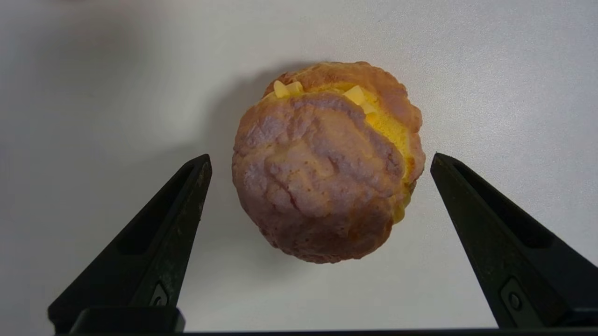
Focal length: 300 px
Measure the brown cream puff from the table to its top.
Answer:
6 centimeters.
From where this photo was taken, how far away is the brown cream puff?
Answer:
9 centimeters.
